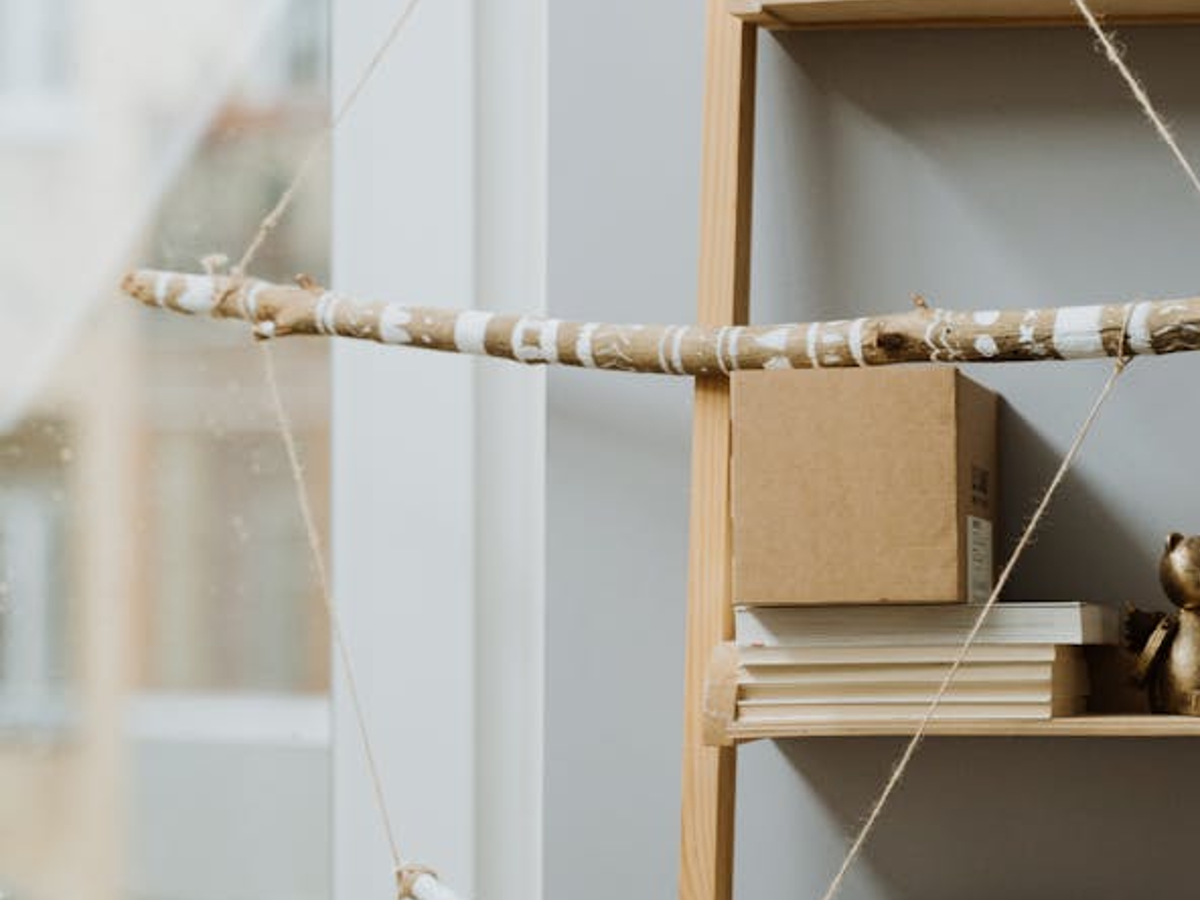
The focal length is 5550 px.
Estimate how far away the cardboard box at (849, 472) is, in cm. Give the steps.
Edge pixels: (731, 487), (997, 487)
Actual size ≈ 11.8 cm
Apparent size = 997 - 731 = 266 px
Distance from the camera = focal length * actual size / apparent size = 5550 * 11.8 / 266 = 246.2 cm
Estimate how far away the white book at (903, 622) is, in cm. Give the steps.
Edge pixels: (735, 624), (1120, 624)
Actual size ≈ 17.2 cm
Apparent size = 1120 - 735 = 385 px
Distance from the camera = focal length * actual size / apparent size = 5550 * 17.2 / 385 = 247.9 cm
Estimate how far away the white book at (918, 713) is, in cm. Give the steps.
Edge pixels: (724, 726), (1070, 711)
Actual size ≈ 15.5 cm
Apparent size = sqrt((1070 - 724)^2 + (726 - 711)^2) = 346 px
Distance from the camera = focal length * actual size / apparent size = 5550 * 15.5 / 346 = 248.6 cm
